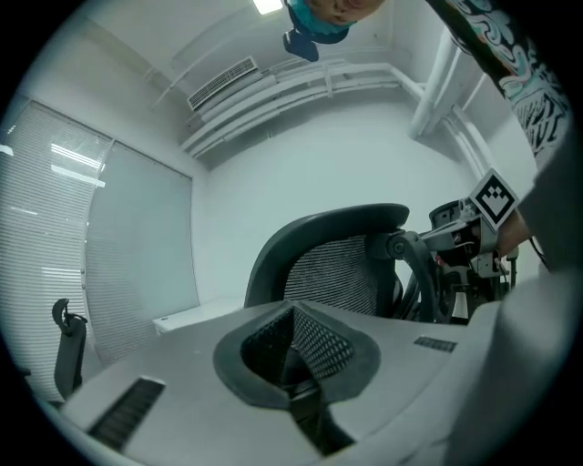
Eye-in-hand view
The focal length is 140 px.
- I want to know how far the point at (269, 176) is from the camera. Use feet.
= 5.1
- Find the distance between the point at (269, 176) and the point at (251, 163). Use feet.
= 1.2
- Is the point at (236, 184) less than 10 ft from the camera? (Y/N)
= Y
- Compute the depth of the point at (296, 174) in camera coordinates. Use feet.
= 4.7
